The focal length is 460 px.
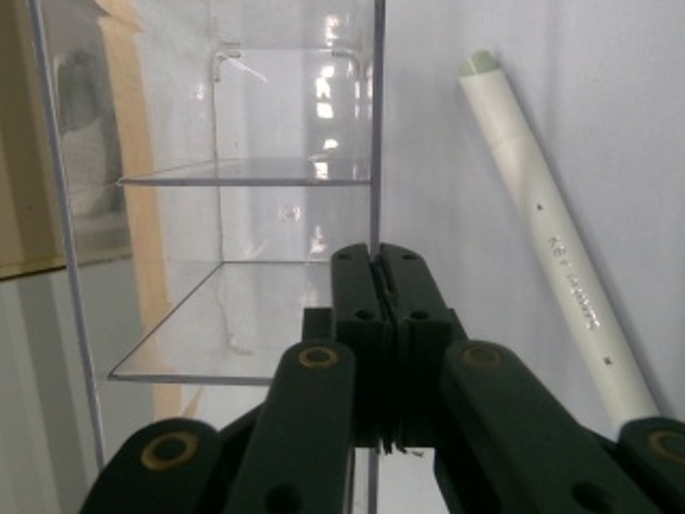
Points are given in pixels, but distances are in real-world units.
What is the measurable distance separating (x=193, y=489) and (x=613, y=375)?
0.448 feet

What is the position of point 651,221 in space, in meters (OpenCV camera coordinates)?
(0.086, -0.010, 0.131)

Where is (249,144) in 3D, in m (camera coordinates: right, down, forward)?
(-0.041, -0.049, 0.201)

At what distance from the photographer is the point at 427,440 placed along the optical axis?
3.23 inches

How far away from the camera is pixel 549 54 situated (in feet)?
0.459

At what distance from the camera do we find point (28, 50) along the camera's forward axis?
3.674 ft

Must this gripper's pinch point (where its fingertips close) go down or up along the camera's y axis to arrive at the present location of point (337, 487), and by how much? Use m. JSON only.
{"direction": "down", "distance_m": 0.018}

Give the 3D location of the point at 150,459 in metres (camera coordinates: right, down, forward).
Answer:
(-0.023, 0.024, 0.054)

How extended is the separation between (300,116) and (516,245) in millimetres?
101

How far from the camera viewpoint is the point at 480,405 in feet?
0.203

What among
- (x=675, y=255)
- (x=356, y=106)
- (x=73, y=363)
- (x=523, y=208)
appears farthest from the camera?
(x=73, y=363)

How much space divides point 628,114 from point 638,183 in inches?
0.75

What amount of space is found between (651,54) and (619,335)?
79 mm

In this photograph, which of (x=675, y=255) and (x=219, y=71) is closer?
(x=675, y=255)

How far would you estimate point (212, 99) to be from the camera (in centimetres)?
19.8

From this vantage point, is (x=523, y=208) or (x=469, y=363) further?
(x=523, y=208)

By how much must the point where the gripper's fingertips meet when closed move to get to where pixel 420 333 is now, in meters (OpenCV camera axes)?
(0.007, 0.007, -0.033)

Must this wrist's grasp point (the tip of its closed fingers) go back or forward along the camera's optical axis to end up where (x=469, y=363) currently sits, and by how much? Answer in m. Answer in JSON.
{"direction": "back", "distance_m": 0.042}

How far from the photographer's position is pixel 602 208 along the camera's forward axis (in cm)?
13.9

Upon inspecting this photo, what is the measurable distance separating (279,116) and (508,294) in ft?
0.380

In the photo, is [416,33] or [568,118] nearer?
[568,118]

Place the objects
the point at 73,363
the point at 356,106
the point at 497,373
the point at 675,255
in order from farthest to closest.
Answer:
the point at 73,363, the point at 356,106, the point at 675,255, the point at 497,373

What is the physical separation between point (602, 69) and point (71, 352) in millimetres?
1381

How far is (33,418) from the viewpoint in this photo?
45.34 inches

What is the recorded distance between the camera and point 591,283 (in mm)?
143

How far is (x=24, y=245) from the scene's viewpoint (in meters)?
1.133

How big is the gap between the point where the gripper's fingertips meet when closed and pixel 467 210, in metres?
0.070
